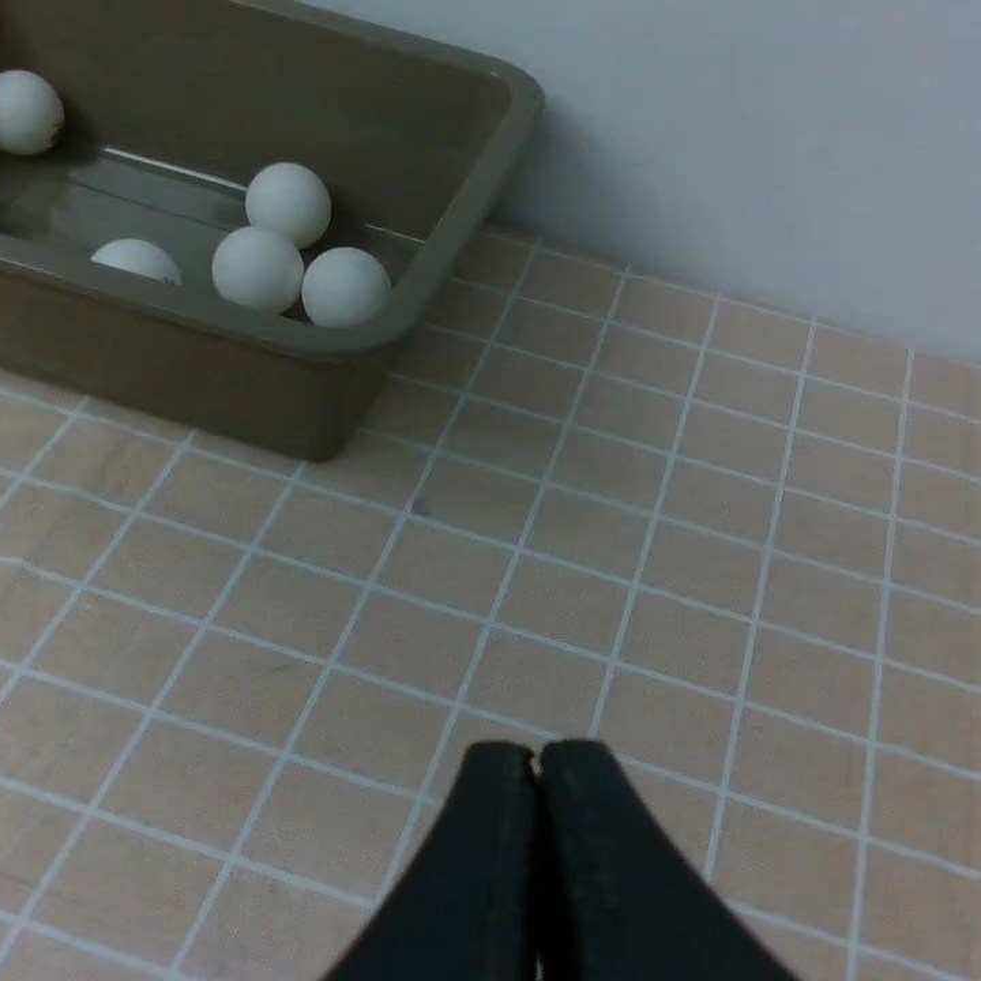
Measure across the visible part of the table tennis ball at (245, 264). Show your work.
Real span ~ 3.9 cm
Opposite edges: (214, 257), (302, 279)
Apparent span = sqrt((302 - 214)**2 + (279 - 257)**2) = 91 px
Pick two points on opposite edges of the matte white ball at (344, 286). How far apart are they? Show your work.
Real span ~ 3.9 cm
Opposite edges: (302, 297), (387, 276)
Apparent span = sqrt((387 - 302)**2 + (297 - 276)**2) = 88 px
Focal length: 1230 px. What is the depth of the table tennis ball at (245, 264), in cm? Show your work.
Depth = focal length * real span / apparent span = 1230 * 3.9 / 91 = 52.7 cm
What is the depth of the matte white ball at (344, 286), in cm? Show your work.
Depth = focal length * real span / apparent span = 1230 * 3.9 / 88 = 54.5 cm
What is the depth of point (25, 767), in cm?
39.8
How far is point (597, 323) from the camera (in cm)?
59.1
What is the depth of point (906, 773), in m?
0.438
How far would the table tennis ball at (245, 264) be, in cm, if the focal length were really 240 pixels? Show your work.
Depth = focal length * real span / apparent span = 240 * 3.9 / 91 = 10.3 cm
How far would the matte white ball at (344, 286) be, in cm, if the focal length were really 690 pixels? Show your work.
Depth = focal length * real span / apparent span = 690 * 3.9 / 88 = 30.6 cm
